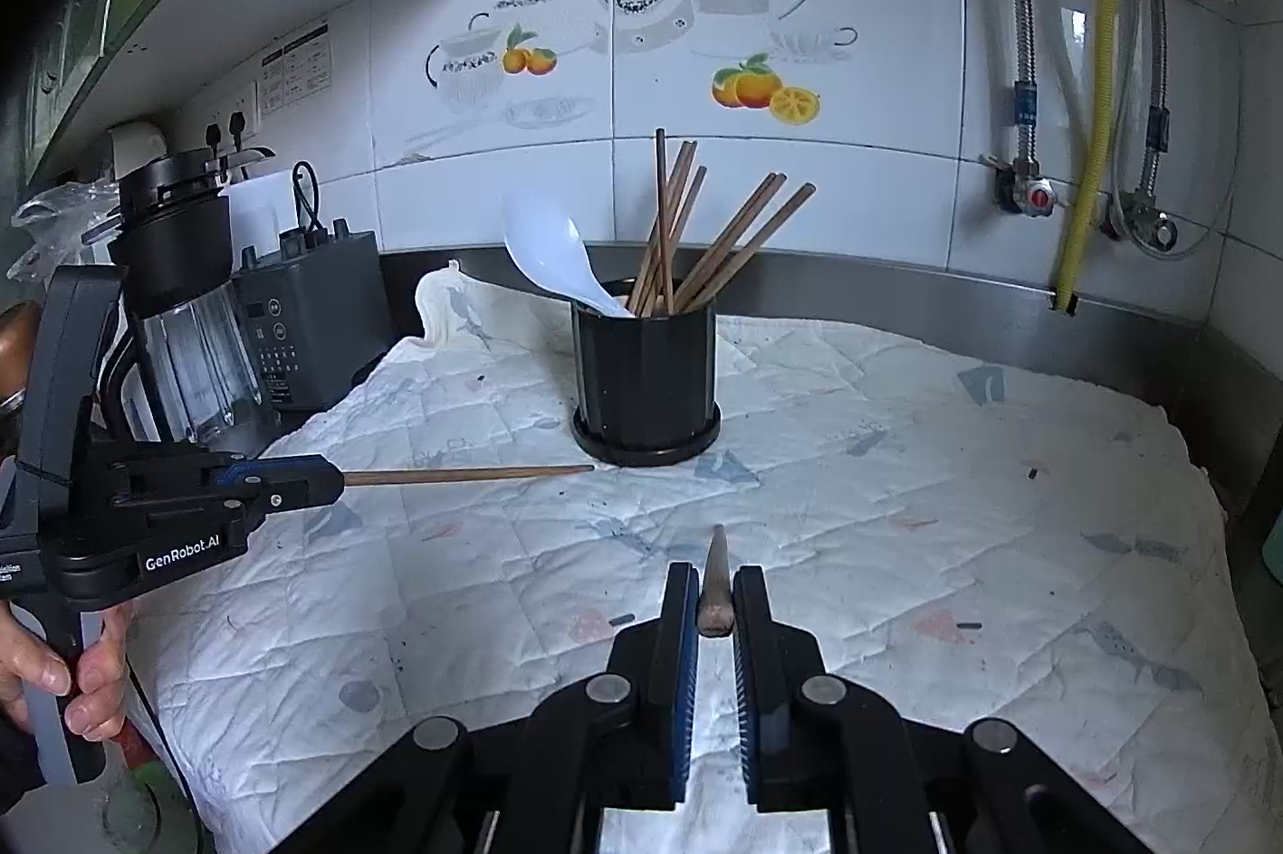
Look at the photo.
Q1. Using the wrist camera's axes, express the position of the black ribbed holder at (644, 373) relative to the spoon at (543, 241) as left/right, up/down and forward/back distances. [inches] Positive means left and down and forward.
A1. -2.8, 3.7, 0.0

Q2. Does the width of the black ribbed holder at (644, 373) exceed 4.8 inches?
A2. No

